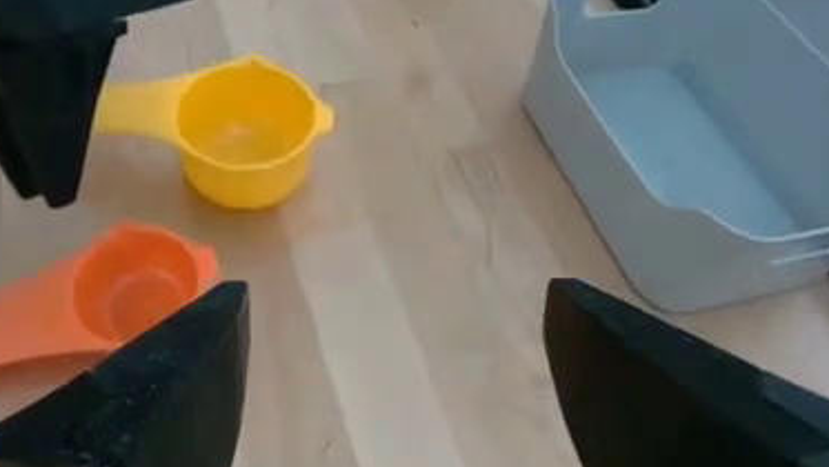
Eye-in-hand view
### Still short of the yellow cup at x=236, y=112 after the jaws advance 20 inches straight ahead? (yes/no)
No.

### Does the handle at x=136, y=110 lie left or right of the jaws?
left

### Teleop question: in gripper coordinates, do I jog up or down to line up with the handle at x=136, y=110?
down

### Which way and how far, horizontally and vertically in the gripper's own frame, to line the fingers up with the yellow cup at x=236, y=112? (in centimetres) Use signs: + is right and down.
(-6.3, 4.8)

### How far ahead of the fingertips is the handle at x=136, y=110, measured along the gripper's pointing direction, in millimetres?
265

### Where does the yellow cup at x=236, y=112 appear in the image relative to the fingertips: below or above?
Above.

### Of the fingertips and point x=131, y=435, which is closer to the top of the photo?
The fingertips.

